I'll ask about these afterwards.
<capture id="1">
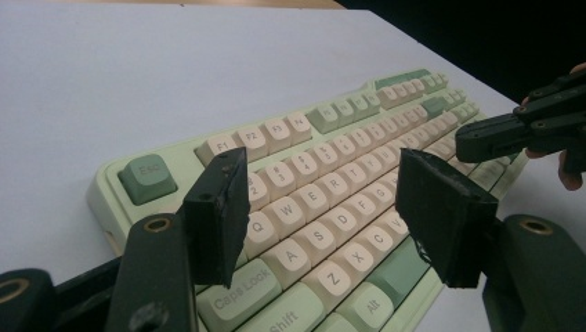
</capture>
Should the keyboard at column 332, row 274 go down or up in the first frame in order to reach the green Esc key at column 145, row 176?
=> up
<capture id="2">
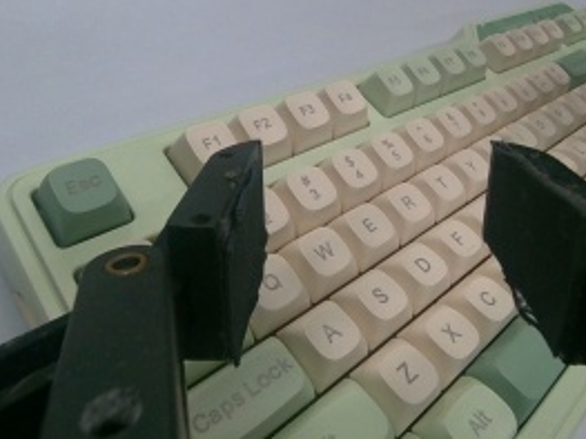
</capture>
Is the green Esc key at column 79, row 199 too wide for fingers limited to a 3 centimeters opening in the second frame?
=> no
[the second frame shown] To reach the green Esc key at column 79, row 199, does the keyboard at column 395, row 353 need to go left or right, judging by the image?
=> left
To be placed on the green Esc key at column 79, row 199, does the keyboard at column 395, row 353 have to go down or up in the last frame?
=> up
